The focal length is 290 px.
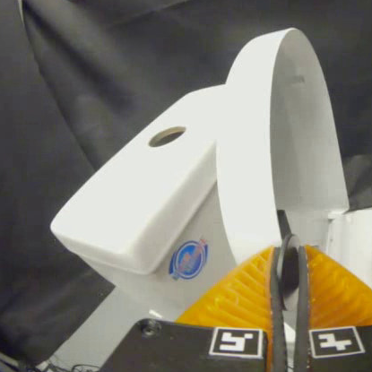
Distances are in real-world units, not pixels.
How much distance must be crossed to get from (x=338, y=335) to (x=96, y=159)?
1294 mm

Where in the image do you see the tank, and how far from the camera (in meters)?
[142,194], 0.248 meters

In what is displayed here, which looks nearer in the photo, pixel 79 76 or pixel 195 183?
pixel 195 183

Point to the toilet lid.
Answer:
(272, 141)

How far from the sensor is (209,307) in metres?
0.101

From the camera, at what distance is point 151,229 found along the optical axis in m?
0.217

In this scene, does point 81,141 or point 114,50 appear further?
point 81,141

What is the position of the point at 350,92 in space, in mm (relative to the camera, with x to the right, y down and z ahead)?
(524, -344, 777)

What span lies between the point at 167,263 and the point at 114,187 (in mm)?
95

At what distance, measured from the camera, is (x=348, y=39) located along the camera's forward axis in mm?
637

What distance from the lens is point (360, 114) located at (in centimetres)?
83.2

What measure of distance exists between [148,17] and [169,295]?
2.923ft

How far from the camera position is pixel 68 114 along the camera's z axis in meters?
1.135

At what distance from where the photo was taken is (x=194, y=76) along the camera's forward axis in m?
0.885

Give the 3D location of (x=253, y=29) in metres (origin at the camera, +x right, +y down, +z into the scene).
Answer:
(0.167, -0.519, 0.707)

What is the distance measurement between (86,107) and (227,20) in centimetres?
69.3

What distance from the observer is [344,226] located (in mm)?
486

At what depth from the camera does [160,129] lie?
1.278 feet

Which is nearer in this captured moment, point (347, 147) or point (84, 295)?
point (347, 147)
